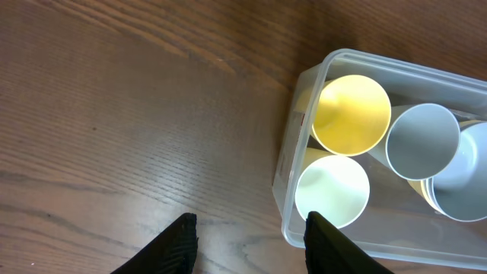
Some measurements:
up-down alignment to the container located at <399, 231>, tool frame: 21.2 centimetres down
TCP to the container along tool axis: 19.3 centimetres
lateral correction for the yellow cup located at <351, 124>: right
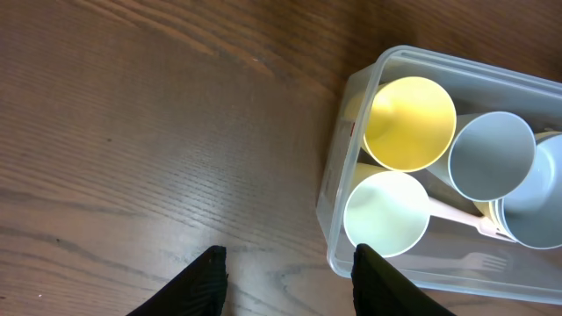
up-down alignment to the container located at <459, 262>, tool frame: 20.5 centimetres down
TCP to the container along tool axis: 19.6 centimetres
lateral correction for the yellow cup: right
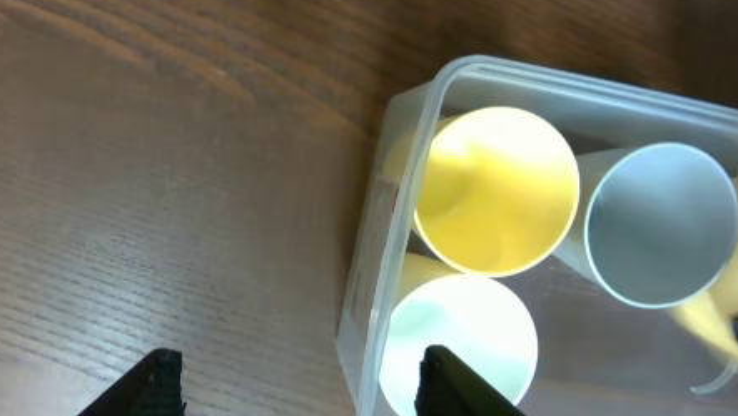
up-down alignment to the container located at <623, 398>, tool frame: 21.7 centimetres down
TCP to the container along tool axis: 19.1 centimetres
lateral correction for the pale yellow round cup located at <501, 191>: right
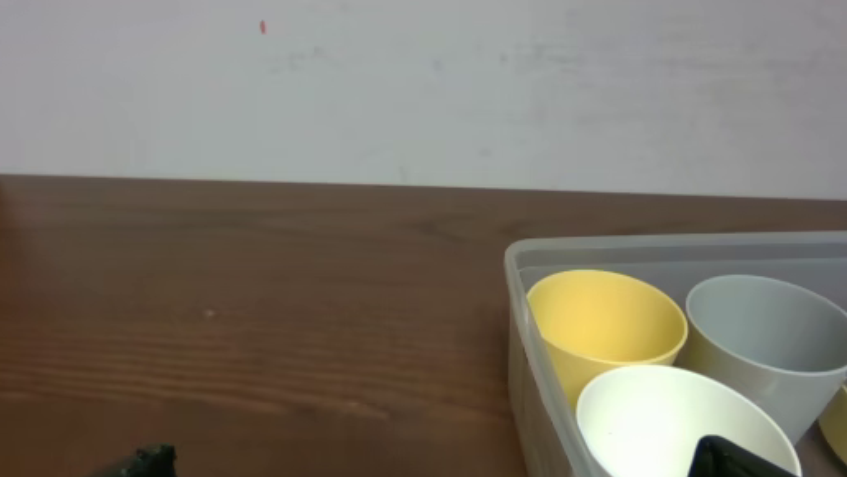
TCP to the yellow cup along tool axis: 18.3 centimetres
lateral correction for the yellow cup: right
